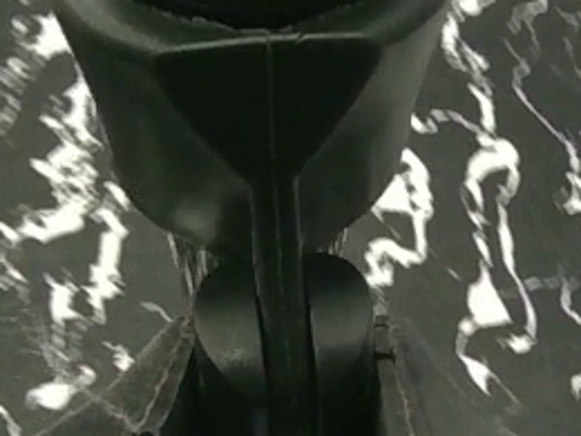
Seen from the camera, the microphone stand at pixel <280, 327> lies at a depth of 117 millimeters.
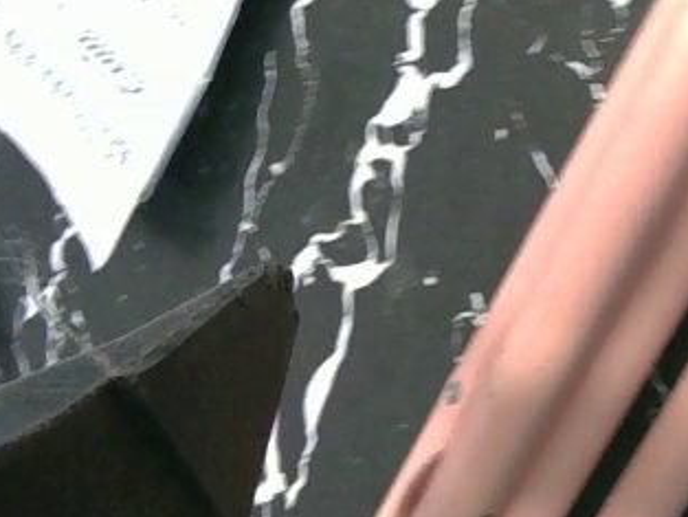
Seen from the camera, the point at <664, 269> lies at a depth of 159 millimeters.
